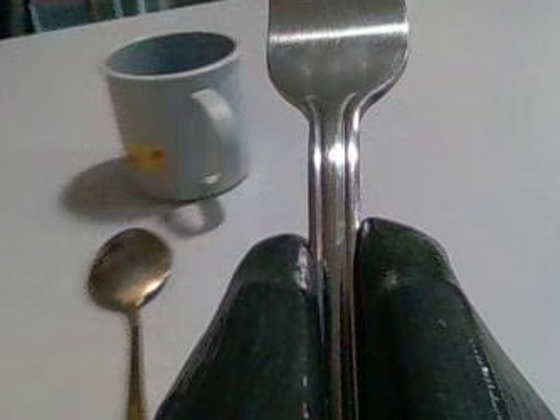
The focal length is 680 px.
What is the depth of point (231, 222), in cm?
36.5
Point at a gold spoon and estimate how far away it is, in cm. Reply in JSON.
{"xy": [132, 264], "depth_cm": 33.2}
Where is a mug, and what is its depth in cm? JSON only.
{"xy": [174, 84], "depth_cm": 35.0}
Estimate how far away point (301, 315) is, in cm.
7.1
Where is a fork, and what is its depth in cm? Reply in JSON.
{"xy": [337, 29], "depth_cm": 12.5}
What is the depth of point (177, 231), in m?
0.361
